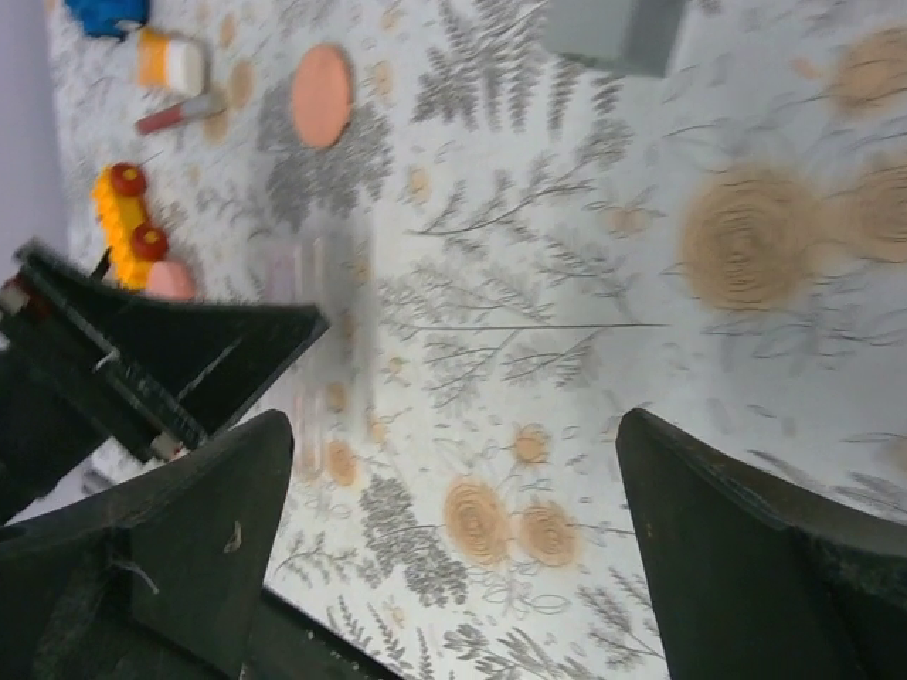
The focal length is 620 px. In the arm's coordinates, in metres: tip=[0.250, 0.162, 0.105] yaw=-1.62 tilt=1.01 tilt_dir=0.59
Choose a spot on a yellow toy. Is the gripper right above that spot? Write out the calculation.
Yellow toy: at (136, 241)
Spot straight below the gripper: (647, 370)
Error right in the picture ~ -0.420 m
Error up in the picture ~ 0.062 m
Picture right, in the arm's axes = (cos(yaw), sin(yaw)) = (cos(-1.62), sin(-1.62)) = (-0.049, -0.999)
Picture up, in the arm's axes = (-sin(yaw), cos(yaw)) = (0.999, -0.049)
Move = error right * picture right + error up * picture up = -0.420 * (-0.049, -0.999) + 0.062 * (0.999, -0.049) = (0.083, 0.417) m
New position = tip + move = (0.250, 0.162) + (0.083, 0.417) = (0.333, 0.579) m
Length of the move = sqrt(0.083**2 + 0.417**2) = 0.425 m
Lined up (within 0.02 m)? 0.425 >= 0.02, so no
